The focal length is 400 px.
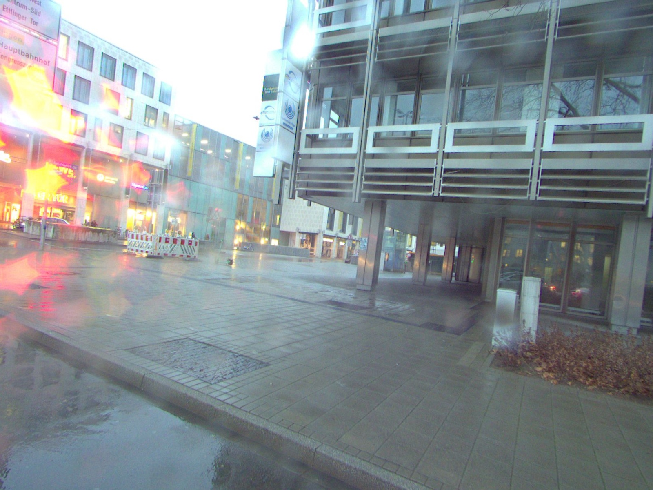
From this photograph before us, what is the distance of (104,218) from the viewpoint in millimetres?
49849

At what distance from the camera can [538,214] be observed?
14374 mm

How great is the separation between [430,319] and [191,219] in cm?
1426

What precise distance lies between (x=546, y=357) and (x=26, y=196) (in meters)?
47.8

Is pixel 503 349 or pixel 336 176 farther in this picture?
pixel 336 176

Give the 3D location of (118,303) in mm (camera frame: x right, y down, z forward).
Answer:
(-3814, 1031, 7280)

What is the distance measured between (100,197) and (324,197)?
4438 centimetres

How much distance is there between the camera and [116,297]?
7842 millimetres

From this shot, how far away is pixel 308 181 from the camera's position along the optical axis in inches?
540

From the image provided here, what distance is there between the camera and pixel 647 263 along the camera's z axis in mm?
10649

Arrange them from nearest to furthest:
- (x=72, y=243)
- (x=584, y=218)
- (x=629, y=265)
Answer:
(x=629, y=265), (x=584, y=218), (x=72, y=243)

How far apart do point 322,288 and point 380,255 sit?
243 cm

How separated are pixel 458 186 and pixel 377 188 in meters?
3.02

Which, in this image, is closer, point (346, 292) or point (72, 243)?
point (346, 292)

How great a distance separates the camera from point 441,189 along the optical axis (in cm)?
1233

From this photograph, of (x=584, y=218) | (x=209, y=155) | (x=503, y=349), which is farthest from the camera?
(x=209, y=155)

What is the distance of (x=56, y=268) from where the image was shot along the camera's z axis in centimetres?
1123

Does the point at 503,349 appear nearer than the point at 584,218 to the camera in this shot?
Yes

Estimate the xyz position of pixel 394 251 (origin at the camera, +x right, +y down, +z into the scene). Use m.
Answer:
(7.28, 0.69, 42.91)

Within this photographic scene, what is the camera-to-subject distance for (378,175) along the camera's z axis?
12.6 meters

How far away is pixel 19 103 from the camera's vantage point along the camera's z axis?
985 cm

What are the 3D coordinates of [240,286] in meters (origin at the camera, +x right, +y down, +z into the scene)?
(-2.47, 1.16, 11.56)

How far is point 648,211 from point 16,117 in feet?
160
